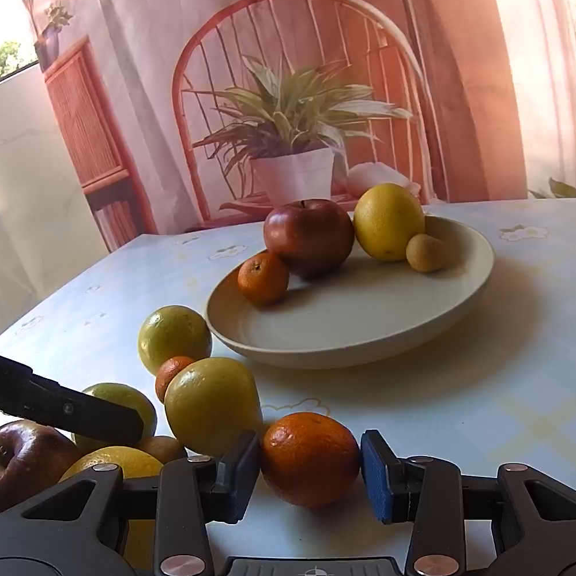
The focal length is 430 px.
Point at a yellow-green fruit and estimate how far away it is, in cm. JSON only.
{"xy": [213, 400], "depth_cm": 18.3}
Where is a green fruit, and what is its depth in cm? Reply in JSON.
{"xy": [174, 330], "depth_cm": 25.1}
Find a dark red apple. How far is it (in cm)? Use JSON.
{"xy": [24, 458], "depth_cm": 14.3}
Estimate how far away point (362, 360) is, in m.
0.212
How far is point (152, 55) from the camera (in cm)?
56.1
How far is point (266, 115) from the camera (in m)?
0.568
